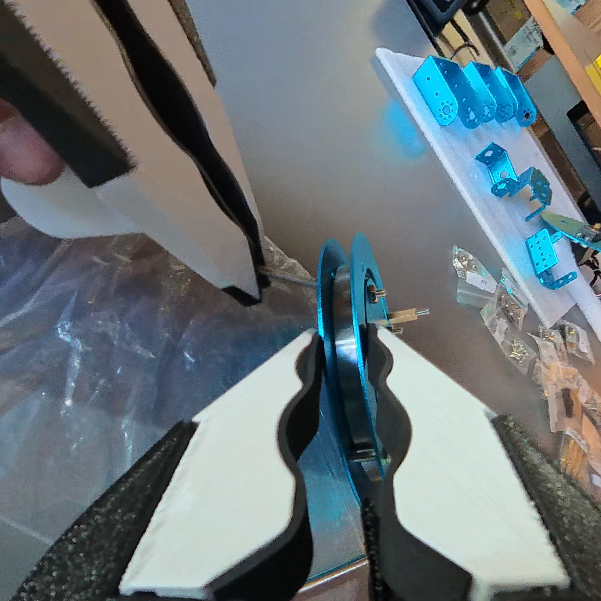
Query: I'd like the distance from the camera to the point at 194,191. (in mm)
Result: around 138 mm
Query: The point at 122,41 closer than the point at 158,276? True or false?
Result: true
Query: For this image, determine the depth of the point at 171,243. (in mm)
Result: around 141 mm
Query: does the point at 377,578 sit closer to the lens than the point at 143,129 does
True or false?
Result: false
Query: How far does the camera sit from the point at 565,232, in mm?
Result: around 450 mm
